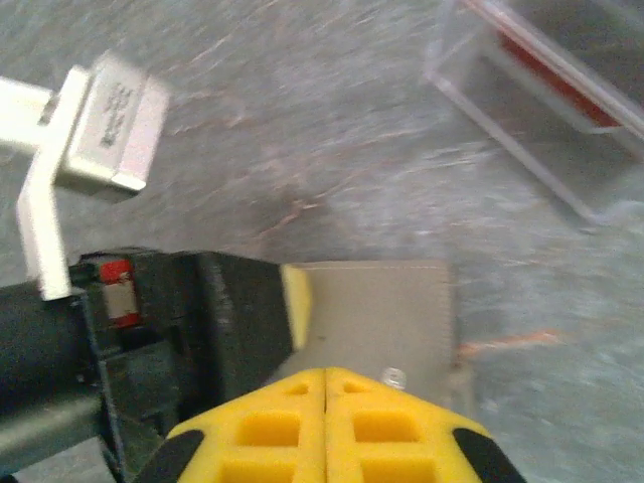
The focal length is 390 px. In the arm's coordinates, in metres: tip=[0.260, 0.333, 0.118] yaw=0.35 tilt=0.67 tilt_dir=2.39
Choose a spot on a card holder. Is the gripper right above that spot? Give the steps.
Card holder: at (382, 307)
Where the gripper would land: (397, 339)
Gap right in the image ≈ -0.006 m
Gap up in the image ≈ 0.015 m
Image right, in the arm's axes = (cos(yaw), sin(yaw)) = (cos(0.35), sin(0.35)) = (0.939, 0.343)
Image up, in the arm's axes = (-sin(yaw), cos(yaw)) = (-0.343, 0.939)
Move = gap right × image right + gap up × image up = -0.006 × (0.939, 0.343) + 0.015 × (-0.343, 0.939) = (-0.011, 0.012) m
New position = tip + move = (0.260, 0.333) + (-0.011, 0.012) = (0.249, 0.345) m
Length of the move = √((-0.011)² + 0.012²) = 0.016 m
Lined up (within 0.02 m)? 0.016 < 0.02, so yes
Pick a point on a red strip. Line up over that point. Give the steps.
Red strip: at (555, 78)
Where the gripper would land: (397, 339)
Gap right in the image ≈ 0.074 m
Gap up in the image ≈ 0.117 m
Image right, in the arm's axes = (cos(yaw), sin(yaw)) = (cos(0.35), sin(0.35)) = (0.939, 0.343)
Image up, in the arm's axes = (-sin(yaw), cos(yaw)) = (-0.343, 0.939)
Move = gap right × image right + gap up × image up = 0.074 × (0.939, 0.343) + 0.117 × (-0.343, 0.939) = (0.029, 0.135) m
New position = tip + move = (0.260, 0.333) + (0.029, 0.135) = (0.289, 0.468) m
Length of the move = √(0.029² + 0.135²) = 0.138 m
Lined up already (within 0.02 m)? 0.138 ≥ 0.02, so no
